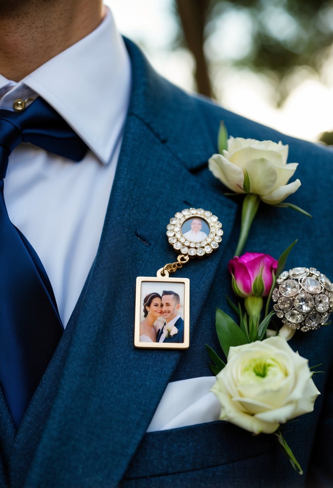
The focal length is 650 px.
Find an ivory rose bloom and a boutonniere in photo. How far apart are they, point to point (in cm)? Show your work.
Ivory rose bloom: at (264, 385), depth ~ 37.6 cm
Boutonniere in photo: at (293, 299), depth ~ 42.5 cm
Offset across the image ~ 5.3 cm
Depth offset = 42.5 - 37.6 = 4.9 cm
Distance = sqrt(offset across the image**2 + depth offset**2) = sqrt(5.3**2 + 4.9**2) = 7.2 cm
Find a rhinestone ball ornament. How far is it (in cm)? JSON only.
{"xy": [303, 298], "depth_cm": 42.4}
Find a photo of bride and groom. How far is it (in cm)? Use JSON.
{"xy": [162, 318], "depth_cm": 43.3}
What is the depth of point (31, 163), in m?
0.521
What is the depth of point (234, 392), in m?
0.381
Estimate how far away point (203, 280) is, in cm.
45.2
